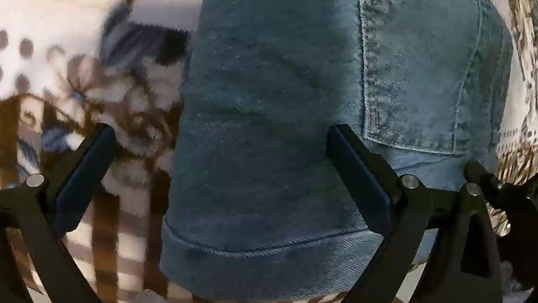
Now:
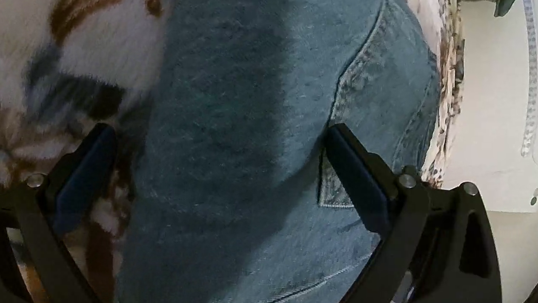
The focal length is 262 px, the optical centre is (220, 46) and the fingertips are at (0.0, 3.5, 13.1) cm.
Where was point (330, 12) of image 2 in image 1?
out of view
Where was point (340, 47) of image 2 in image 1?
out of view
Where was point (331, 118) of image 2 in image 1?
[363, 41]
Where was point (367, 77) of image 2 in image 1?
[389, 0]
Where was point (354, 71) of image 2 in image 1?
out of view
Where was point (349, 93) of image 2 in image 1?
[375, 16]
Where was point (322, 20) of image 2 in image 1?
out of view
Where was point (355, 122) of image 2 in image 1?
[396, 51]
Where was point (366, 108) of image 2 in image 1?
[403, 36]
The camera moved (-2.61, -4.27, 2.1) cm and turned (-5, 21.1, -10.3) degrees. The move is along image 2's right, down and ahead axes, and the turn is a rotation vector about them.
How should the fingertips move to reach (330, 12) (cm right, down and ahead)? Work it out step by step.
Same point in image 1: out of view, so can't triangulate
Depth by eye ~ 11.7 cm
Right of the camera ~ 5.3 cm
Down from the camera ~ -1.6 cm
From the fingertips = (right, down, depth) - fingertips = (5.3, -1.6, 11.7) - (0.0, 3.5, 13.1) = (5.3, -5.1, -1.4) cm
If I closed now, would that point be between the fingertips? no
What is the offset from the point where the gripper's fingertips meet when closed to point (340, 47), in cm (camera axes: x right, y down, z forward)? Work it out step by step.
Same point in image 1: out of view, so can't triangulate
Depth by eye ~ 11.9 cm
Right of the camera ~ 5.9 cm
Down from the camera ~ 0.1 cm
From the fingertips = (right, down, depth) - fingertips = (5.9, 0.1, 11.9) - (0.0, 3.5, 13.1) = (5.9, -3.4, -1.2) cm
If I closed now, would that point be between the fingertips? no
